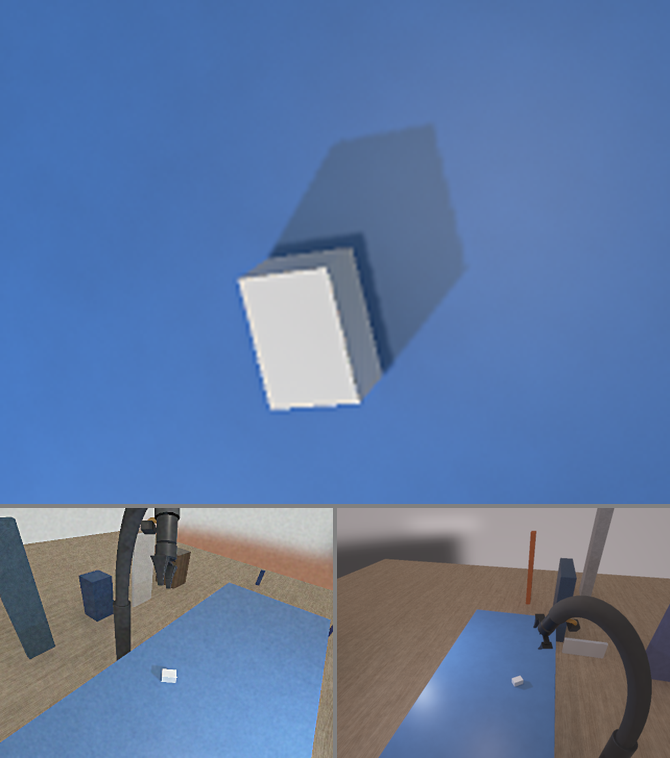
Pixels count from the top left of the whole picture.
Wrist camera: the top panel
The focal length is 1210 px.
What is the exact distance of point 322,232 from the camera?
1.470 feet

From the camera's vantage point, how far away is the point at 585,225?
420 mm

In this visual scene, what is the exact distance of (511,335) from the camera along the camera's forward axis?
1.432 feet

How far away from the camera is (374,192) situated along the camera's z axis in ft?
1.438

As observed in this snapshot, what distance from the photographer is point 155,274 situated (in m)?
0.474

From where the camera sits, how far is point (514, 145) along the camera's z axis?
1.376ft
